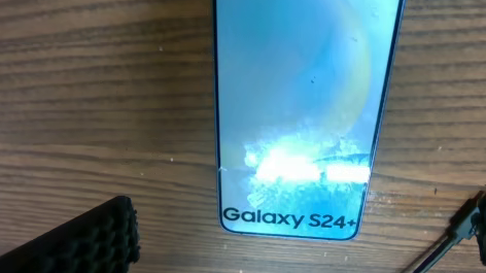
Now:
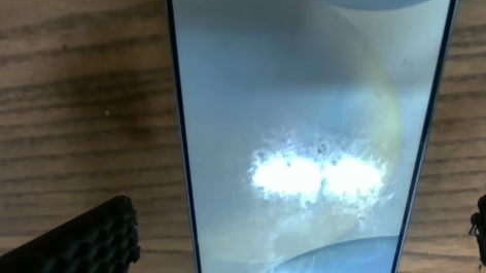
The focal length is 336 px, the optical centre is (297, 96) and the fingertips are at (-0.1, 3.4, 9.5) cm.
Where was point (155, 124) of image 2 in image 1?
[195, 59]
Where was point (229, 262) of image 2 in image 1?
[242, 171]
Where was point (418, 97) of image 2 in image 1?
[384, 44]
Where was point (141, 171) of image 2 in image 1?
[181, 96]
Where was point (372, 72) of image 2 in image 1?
[351, 23]
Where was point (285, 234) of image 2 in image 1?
[286, 149]
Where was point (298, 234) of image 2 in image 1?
[295, 149]
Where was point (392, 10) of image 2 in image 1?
out of view
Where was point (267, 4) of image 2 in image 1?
out of view
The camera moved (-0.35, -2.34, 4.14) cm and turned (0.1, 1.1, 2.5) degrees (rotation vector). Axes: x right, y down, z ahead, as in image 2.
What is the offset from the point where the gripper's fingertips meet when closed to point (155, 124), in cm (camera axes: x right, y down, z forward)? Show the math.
In image 1: (195, 59)
Lens distortion: small
With the camera's turn undone = (195, 59) rotated by (-0.1, -1.1, -2.5) degrees = (186, 64)
Shift in y = 64 - 124 = -60 px
Pixels from centre = 64 - 96 = -32 px
Depth = (focal length * move down - pixels from centre * move ahead) / shift = (336 * (-2.34) - (-32) * 4.14) / (-60) = (-786.24 - (-132.48)) / (-60) = -653.76 / (-60) = 10.9 cm
Right of the camera = (x - centre x) * depth / focal length = (155 - 297) * 10.9 / 336 = -4.6 cm
Down from the camera = (y - centre y) * depth / focal length = (124 - 96) * 10.9 / 336 = 0.9 cm
From the fingertips = (right, down, depth) - fingertips = (-4.6, 0.9, 10.9) - (-0.1, 3.4, 9.5) = (-4.5, -2.5, 1.4) cm
Between the fingers? no
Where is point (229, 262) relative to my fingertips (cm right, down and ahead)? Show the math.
In image 1: (242, 171)
Lens distortion: small
With the camera's turn undone = (242, 171) rotated by (-0.1, -1.1, -2.5) degrees = (239, 174)
Shift in y = 174 - 262 = -88 px
Pixels from centre = 174 - 96 = 78 px
Depth = (focal length * move down - pixels from centre * move ahead) / shift = (336 * (-2.34) - 78 * 4.14) / (-88) = (-786.24 - 322.92) / (-88) = -1109.16 / (-88) = 12.6 cm
Right of the camera = (x - centre x) * depth / focal length = (229 - 297) * 12.6 / 336 = -2.5 cm
Down from the camera = (y - centre y) * depth / focal length = (262 - 96) * 12.6 / 336 = 6.2 cm
From the fingertips = (right, down, depth) - fingertips = (-2.5, 6.2, 12.6) - (-0.1, 3.4, 9.5) = (-2.4, 2.8, 3.1) cm
Between the fingers? no
